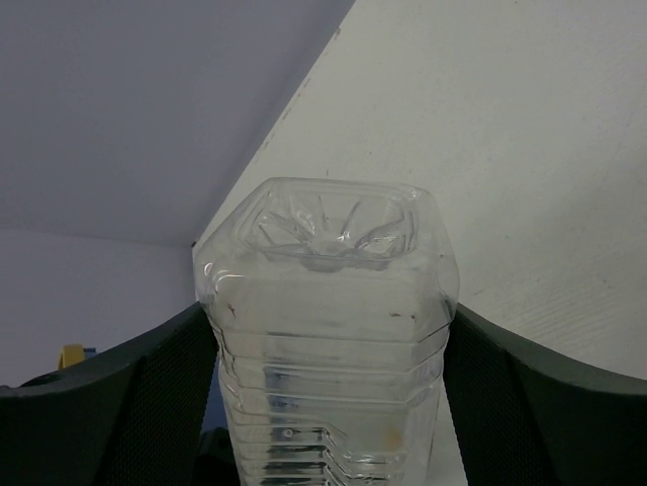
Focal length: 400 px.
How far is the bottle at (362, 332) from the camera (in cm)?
12.5
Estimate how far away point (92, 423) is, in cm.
6.8
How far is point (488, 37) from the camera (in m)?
0.354
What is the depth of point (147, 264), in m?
0.964
